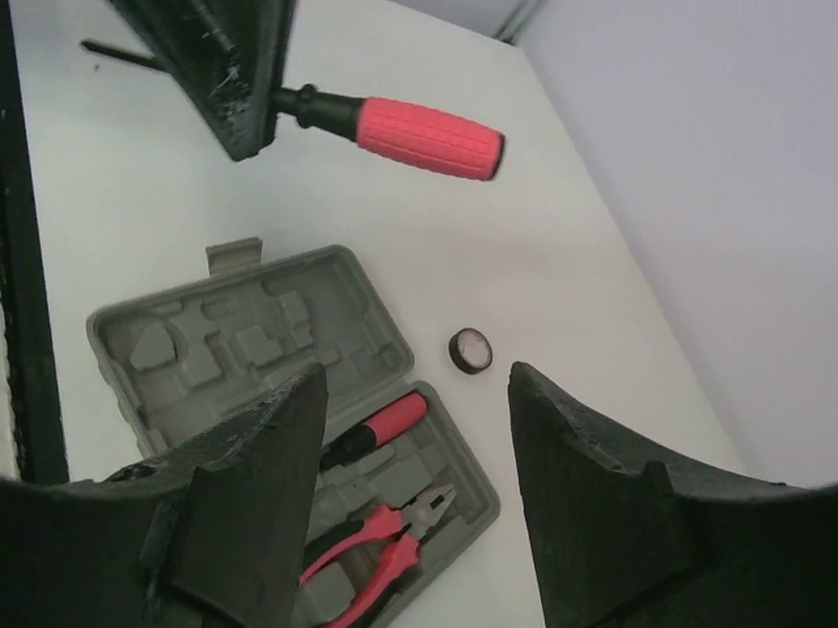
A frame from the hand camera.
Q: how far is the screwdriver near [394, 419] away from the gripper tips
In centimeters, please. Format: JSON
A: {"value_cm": 23.3}
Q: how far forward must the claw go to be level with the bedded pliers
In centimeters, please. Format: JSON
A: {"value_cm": 2.6}
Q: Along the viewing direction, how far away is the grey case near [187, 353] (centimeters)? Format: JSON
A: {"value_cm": 32.6}
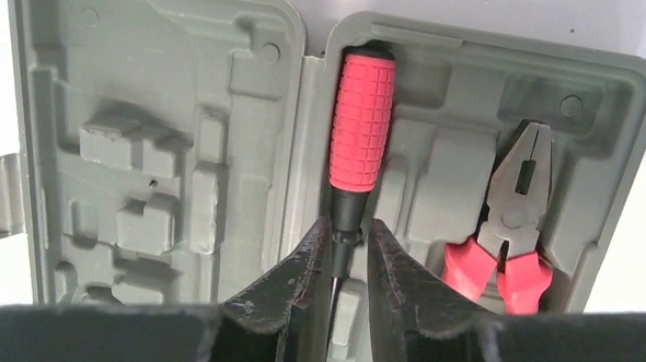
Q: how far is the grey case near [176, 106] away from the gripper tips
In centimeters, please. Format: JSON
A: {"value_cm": 10.1}
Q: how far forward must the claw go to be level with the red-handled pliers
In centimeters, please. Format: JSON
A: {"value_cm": 0.9}
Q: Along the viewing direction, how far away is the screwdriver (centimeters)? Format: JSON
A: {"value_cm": 16.0}
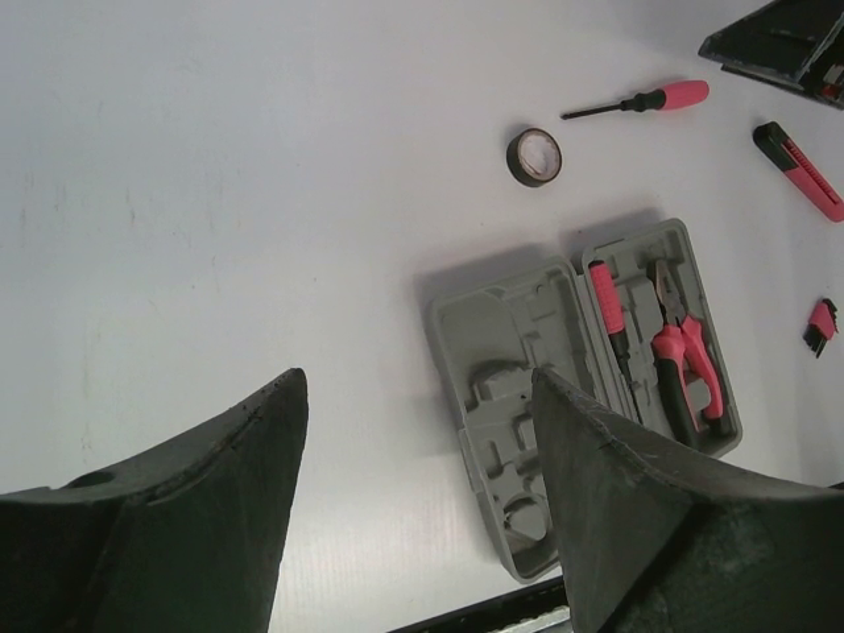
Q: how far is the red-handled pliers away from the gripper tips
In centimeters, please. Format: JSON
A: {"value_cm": 32.9}
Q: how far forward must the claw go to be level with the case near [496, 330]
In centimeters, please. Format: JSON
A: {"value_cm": 14.3}
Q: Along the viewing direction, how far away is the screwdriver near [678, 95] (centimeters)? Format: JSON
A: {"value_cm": 44.2}
